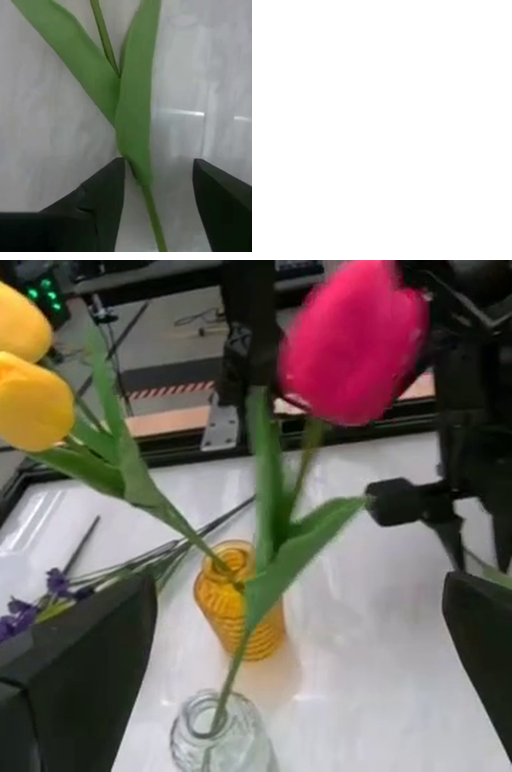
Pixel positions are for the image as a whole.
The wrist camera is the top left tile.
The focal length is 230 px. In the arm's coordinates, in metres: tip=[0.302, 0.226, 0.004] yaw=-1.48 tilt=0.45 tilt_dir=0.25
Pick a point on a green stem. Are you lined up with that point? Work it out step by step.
Green stem: at (153, 214)
Spot straight below the gripper: (161, 165)
Gap right in the picture ~ -0.004 m
Gap up in the picture ~ -0.024 m
Picture right, in the arm's axes = (cos(yaw), sin(yaw)) = (cos(-1.48), sin(-1.48)) = (0.091, -0.996)
Picture up, in the arm's axes = (-sin(yaw), cos(yaw)) = (0.996, 0.091)
Move = gap right * picture right + gap up * picture up = -0.004 * (0.091, -0.996) + (-0.024) * (0.996, 0.091) = (-0.024, 0.002) m
New position = tip + move = (0.302, 0.226) + (-0.024, 0.002) = (0.278, 0.228) m
Distance to move = sqrt((-0.024)**2 + 0.002**2) = 0.024 m
Lined up (within 0.02 m)? 0.024 >= 0.02, so no
